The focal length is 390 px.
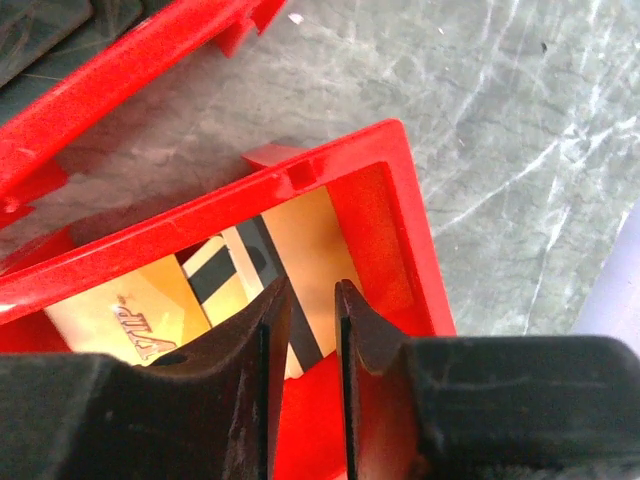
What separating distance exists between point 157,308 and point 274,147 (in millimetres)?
85

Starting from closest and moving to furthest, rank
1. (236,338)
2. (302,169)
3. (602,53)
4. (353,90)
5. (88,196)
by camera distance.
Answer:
(236,338) → (302,169) → (88,196) → (353,90) → (602,53)

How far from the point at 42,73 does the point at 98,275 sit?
0.313 ft

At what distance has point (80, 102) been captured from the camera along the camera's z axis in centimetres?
9.0

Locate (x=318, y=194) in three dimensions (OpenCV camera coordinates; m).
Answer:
(-0.004, -0.020, 0.184)

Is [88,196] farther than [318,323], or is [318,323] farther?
[318,323]

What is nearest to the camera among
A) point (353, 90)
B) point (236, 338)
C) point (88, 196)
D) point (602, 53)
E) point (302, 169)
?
point (236, 338)

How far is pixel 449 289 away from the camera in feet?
0.79

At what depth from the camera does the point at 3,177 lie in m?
0.09

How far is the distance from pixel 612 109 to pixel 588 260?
10.2 centimetres

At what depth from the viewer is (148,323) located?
6.59 inches

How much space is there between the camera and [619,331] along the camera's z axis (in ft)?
1.00

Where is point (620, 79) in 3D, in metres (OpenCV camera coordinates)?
(0.185, -0.099, 0.245)

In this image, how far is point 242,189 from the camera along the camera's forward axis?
0.10 meters

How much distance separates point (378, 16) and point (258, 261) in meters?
0.13

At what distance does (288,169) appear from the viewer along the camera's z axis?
107mm

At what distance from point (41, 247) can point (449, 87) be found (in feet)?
0.64

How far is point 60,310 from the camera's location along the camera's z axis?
15.5cm

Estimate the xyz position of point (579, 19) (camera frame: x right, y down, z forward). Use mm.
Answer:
(145, -125, 224)

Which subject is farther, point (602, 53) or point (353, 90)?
point (602, 53)

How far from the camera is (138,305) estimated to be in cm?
16.4

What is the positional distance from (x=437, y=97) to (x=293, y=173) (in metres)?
0.13

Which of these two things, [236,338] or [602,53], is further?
[602,53]
